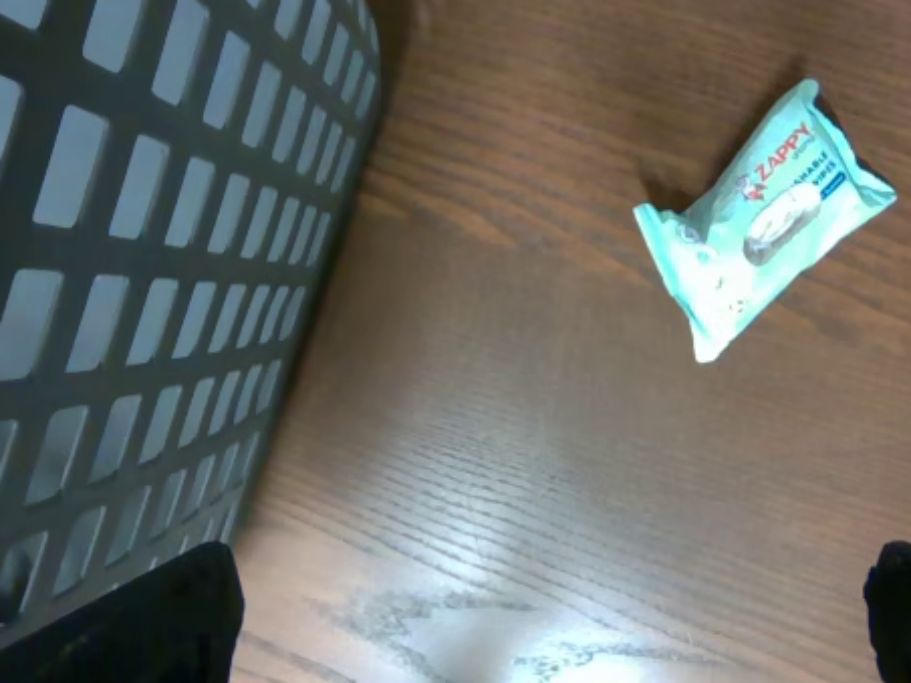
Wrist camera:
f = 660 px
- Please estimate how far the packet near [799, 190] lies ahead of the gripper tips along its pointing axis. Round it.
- It's 9 inches.
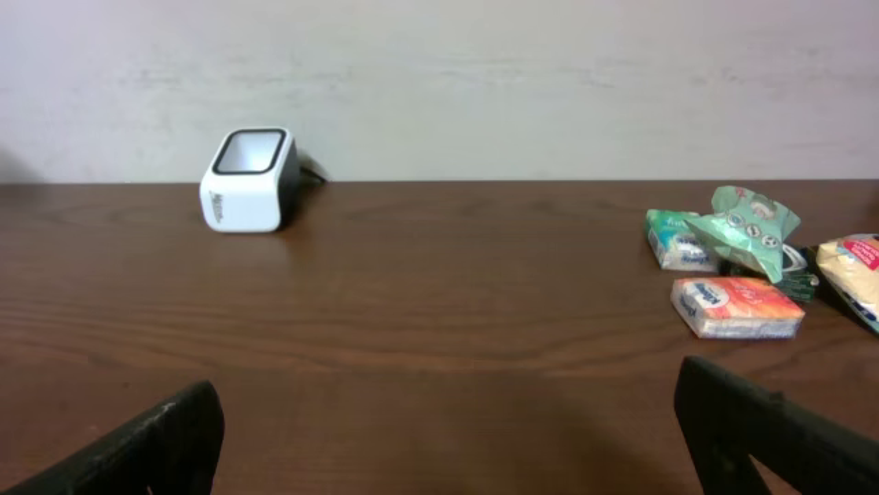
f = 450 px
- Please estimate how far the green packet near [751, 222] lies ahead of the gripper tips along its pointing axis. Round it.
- It's 11 inches.
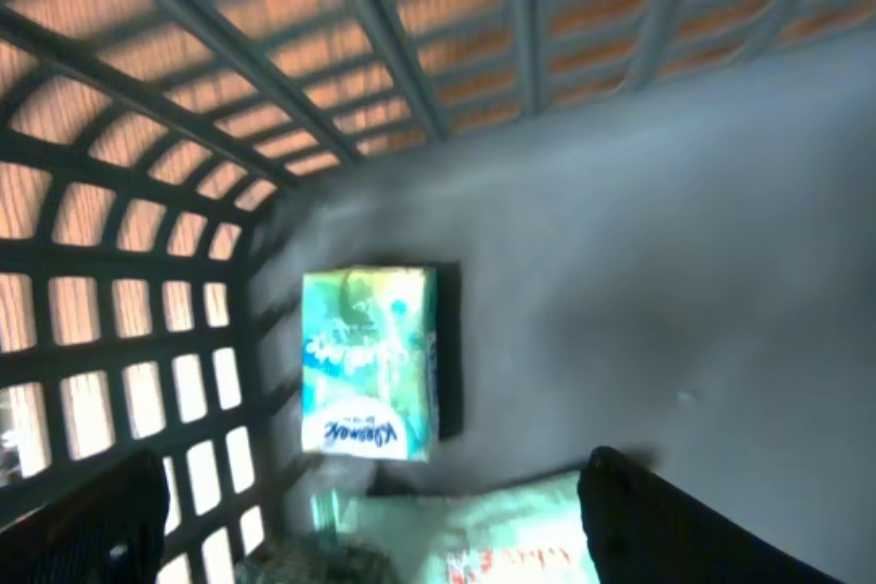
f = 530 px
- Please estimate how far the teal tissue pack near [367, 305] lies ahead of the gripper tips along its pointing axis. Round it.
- It's 4 inches.
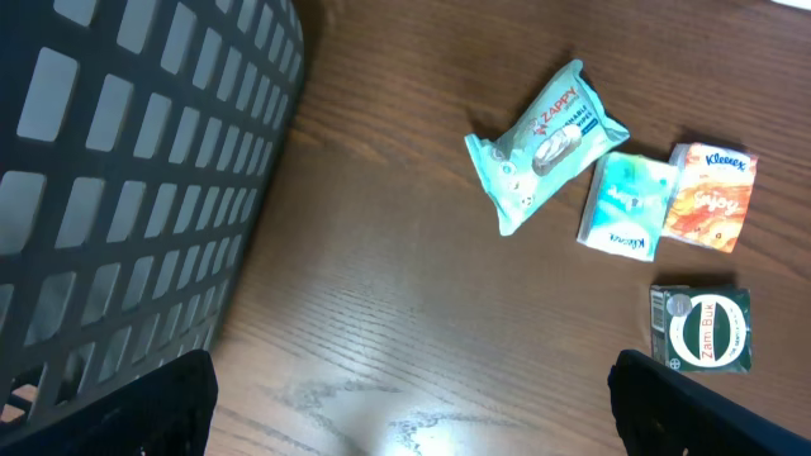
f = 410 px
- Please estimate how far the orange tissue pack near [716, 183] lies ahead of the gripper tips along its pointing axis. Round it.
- It's 8 inches.
